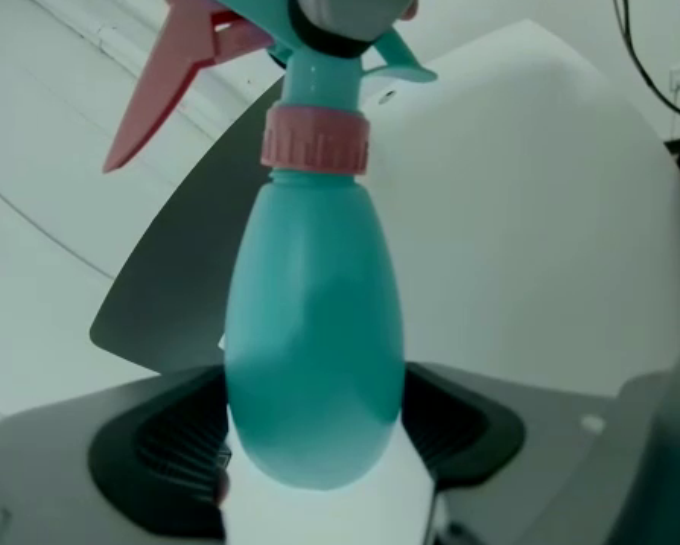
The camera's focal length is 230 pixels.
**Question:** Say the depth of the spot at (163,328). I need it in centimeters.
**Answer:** Approx. 28.4 cm

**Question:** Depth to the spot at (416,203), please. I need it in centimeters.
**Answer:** Approx. 31.1 cm

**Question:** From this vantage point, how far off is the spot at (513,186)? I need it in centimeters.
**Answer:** Approx. 22.3 cm

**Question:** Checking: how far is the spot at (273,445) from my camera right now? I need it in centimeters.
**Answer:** Approx. 6.5 cm

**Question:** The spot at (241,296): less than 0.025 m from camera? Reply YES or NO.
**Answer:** NO

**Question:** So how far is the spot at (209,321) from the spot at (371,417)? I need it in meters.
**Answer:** Approx. 0.355 m

